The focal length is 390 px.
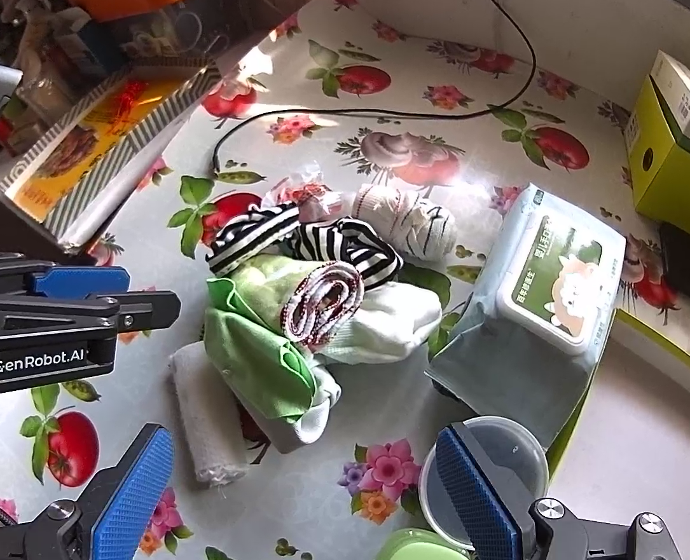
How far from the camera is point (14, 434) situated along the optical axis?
0.256 meters

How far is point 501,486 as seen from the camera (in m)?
0.083

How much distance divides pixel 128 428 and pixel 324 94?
0.412m

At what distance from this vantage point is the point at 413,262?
0.306 metres

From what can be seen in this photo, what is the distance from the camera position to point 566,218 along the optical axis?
243mm

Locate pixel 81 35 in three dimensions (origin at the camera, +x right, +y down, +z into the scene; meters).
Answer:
(-0.411, -0.425, 0.444)

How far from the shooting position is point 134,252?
1.140 feet

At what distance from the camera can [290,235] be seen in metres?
0.286

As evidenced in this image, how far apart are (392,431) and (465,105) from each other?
0.364m

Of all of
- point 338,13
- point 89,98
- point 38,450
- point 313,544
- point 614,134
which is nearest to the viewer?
point 313,544

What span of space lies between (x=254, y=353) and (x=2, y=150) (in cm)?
81.3

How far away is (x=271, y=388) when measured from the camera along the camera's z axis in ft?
0.658

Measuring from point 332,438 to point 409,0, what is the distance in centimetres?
55.1

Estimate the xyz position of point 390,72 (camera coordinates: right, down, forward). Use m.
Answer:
(0.064, -0.268, 0.453)

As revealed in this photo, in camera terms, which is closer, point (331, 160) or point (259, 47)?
point (331, 160)

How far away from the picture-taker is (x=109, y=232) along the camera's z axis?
14.32 inches

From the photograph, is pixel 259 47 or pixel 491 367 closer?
pixel 491 367

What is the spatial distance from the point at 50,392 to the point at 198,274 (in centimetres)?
18.6

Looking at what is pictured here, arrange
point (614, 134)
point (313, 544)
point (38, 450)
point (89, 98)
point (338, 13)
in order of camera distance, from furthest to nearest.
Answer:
point (89, 98), point (338, 13), point (614, 134), point (38, 450), point (313, 544)

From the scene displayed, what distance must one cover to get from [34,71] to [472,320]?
746 millimetres

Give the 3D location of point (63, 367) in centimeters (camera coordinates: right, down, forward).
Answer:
(-9.0, 2.6, 10.0)

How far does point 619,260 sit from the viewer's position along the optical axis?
22.7 centimetres
